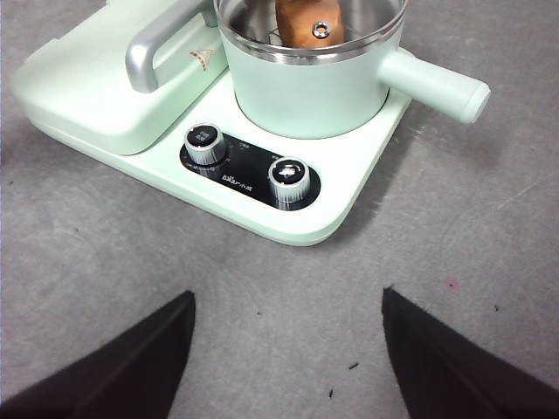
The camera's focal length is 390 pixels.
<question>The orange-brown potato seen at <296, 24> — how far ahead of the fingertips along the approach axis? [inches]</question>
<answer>10.1 inches</answer>
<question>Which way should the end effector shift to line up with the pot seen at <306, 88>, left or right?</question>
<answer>right</answer>
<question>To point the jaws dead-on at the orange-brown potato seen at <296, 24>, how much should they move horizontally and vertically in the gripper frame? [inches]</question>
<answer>0.3 inches to the right / 3.8 inches up</answer>
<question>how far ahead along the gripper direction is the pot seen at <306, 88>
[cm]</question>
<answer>22.1 centimeters</answer>
